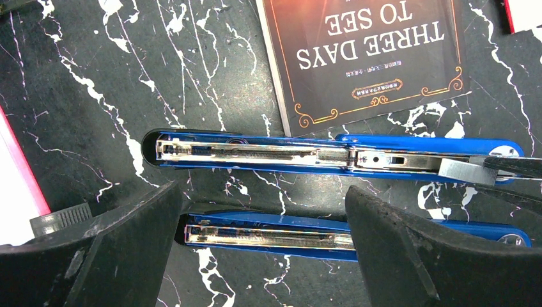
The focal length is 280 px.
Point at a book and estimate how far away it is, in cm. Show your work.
Pixel: (365, 55)
Endpoints: (270, 69), (463, 48)
Size in the image = sqrt((463 - 270)^2 + (69 - 48)^2) = 194 px
Physical size ≈ 14.4 cm
Depth = focal length * physical size / size in the image = 280 * 14.4 / 194 = 20.8 cm
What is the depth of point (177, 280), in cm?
22.2
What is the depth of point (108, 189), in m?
0.209
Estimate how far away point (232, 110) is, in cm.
20.7
